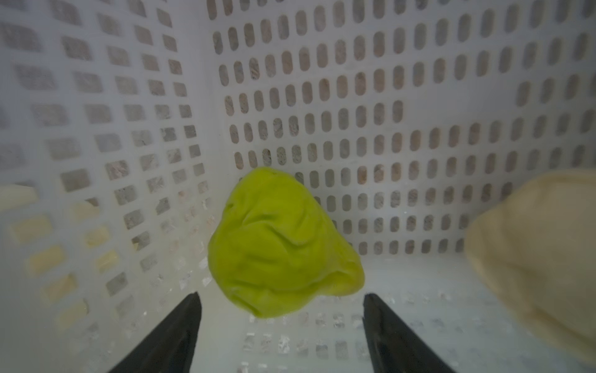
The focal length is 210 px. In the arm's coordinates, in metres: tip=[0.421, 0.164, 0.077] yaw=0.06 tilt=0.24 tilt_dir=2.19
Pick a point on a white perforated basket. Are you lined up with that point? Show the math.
White perforated basket: at (354, 97)
Going straight down, the gripper lands at: (296, 244)
Gap right in the image ≈ 0.031 m
Gap up in the image ≈ 0.088 m
Image right, in the arm's axes = (cos(yaw), sin(yaw)) = (cos(0.06), sin(0.06)) = (0.998, 0.060)
Image up, in the arm's axes = (-sin(yaw), cos(yaw)) = (-0.060, 0.998)
Move = gap right × image right + gap up × image up = 0.031 × (0.998, 0.060) + 0.088 × (-0.060, 0.998) = (0.026, 0.090) m
New position = tip + move = (0.421, 0.164) + (0.026, 0.090) = (0.447, 0.254) m
Distance to move = √(0.026² + 0.090²) = 0.094 m
Lined up (within 0.02 m)? 0.094 ≥ 0.02, so no
